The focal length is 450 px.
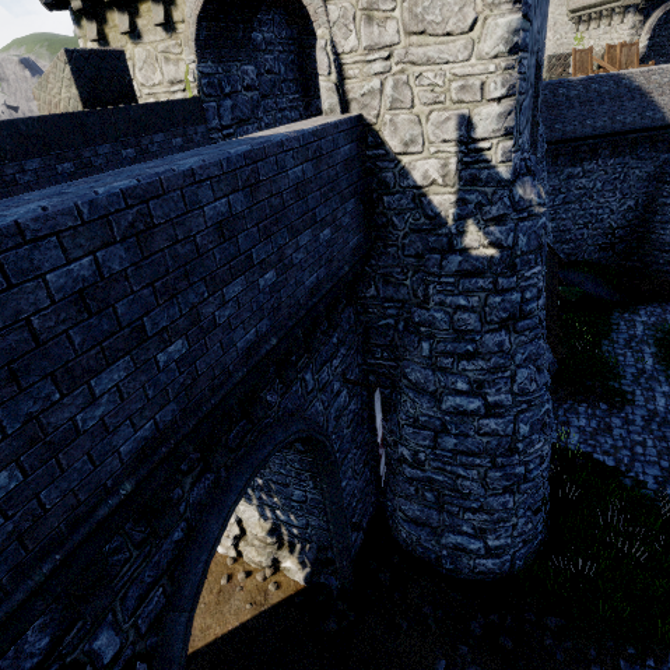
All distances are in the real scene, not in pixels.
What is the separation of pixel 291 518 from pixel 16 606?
883cm

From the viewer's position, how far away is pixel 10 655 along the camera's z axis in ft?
12.9

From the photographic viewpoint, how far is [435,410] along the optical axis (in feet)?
34.1

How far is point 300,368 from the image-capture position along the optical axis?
8262 mm

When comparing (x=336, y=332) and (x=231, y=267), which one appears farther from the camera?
(x=336, y=332)

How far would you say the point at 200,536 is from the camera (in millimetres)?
6005

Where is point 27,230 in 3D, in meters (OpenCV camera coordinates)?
(-2.19, -0.75, 3.09)

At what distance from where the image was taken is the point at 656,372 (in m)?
18.0

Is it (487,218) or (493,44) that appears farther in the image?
(487,218)

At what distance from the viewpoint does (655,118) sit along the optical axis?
69.4 ft

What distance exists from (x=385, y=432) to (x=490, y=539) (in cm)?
355

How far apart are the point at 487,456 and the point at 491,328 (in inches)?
120

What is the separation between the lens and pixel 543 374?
394 inches

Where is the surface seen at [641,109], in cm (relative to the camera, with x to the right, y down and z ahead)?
(1436, -1061, 2091)

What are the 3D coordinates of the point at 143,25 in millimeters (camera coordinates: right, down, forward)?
(-4134, -6677, 9190)

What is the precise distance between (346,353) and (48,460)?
7.25 meters

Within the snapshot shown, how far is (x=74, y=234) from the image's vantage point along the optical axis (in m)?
3.42

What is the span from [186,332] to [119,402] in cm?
100

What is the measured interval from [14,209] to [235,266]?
95.4 inches

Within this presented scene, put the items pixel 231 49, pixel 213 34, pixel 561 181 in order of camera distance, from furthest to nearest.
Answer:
pixel 561 181, pixel 231 49, pixel 213 34

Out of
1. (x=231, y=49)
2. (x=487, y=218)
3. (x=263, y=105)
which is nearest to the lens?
(x=487, y=218)

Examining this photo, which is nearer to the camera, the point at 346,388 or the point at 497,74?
the point at 497,74

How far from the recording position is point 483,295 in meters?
9.02
